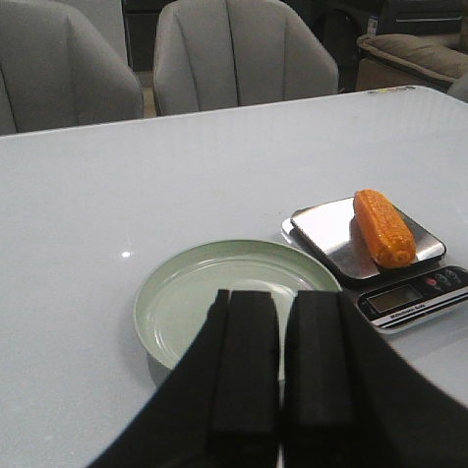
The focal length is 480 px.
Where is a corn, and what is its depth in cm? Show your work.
Position in the image: (383, 227)
Edge pixels: (361, 237), (403, 220)
Apparent size = sqrt((403 - 361)**2 + (237 - 220)**2) = 45 px
True size ~ 4.7 cm
Depth = focal length * true size / apparent size = 480 * 4.7 / 45 = 50.1 cm
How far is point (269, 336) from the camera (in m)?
0.10
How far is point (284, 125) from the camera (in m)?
0.92
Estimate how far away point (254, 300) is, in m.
0.11
